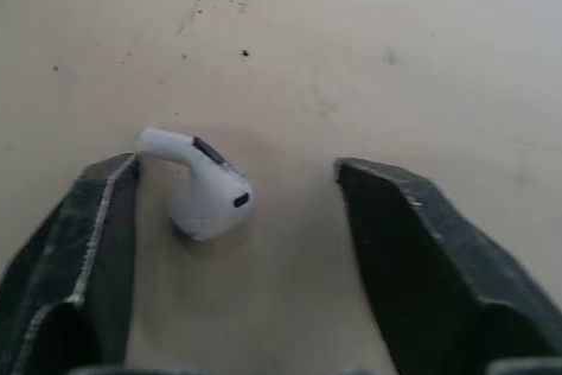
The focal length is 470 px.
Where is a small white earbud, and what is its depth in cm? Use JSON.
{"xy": [208, 184], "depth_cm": 9.2}
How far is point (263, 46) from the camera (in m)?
0.128
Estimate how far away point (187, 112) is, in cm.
11.6
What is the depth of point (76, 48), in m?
0.127
